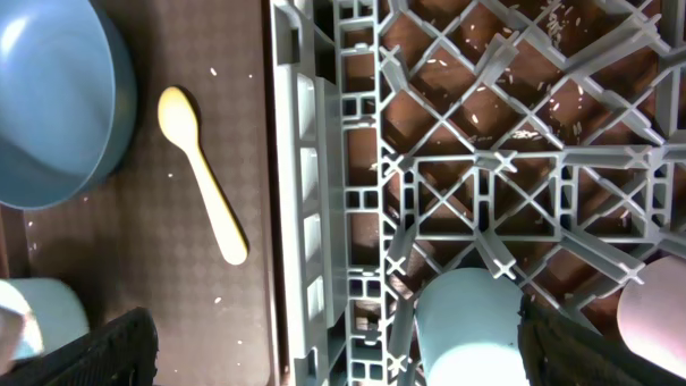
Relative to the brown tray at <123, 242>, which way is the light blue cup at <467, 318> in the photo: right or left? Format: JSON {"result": "right"}
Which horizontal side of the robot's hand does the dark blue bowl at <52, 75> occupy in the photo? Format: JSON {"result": "left"}
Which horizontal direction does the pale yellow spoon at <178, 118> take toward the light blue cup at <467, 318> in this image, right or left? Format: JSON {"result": "right"}
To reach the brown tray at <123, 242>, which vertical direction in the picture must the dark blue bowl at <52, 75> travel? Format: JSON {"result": "down"}
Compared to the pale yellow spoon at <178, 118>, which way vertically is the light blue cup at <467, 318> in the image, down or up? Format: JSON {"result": "down"}
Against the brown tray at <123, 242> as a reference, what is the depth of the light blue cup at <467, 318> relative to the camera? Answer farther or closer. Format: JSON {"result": "closer"}
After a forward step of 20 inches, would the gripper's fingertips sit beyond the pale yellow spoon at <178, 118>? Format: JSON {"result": true}
